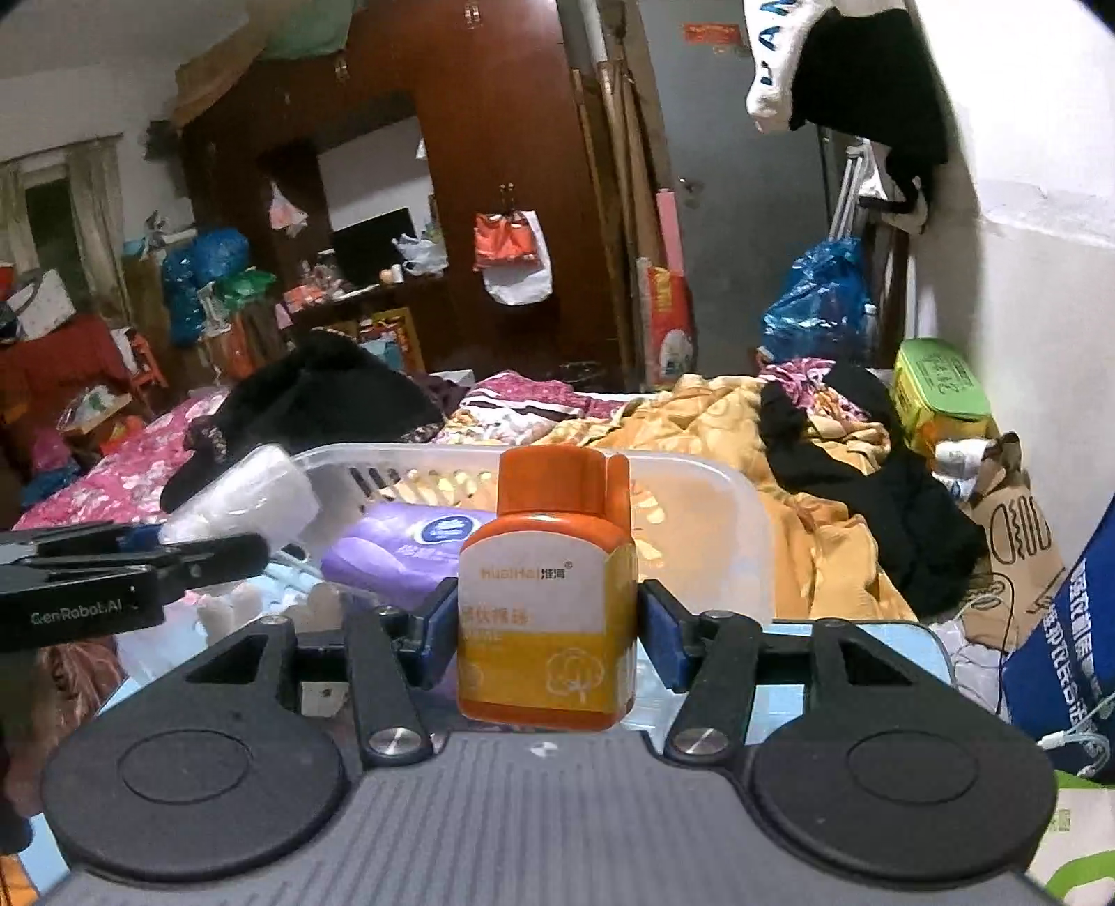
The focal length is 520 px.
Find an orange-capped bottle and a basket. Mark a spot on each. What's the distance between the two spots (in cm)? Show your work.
Orange-capped bottle: at (548, 583), depth ≈ 11.7 cm
Basket: at (698, 517), depth ≈ 22.6 cm
Difference across the image ≈ 6.7 cm
Depth difference = 22.6 − 11.7 = 10.9 cm
Total distance = √(difference across the image² + depth difference²) = √(6.7² + 10.9²) = 12.8 cm
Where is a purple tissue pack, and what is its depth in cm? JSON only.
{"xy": [396, 555], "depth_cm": 21.5}
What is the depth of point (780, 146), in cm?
194.7
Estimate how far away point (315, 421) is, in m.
1.217
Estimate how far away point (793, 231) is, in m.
2.139
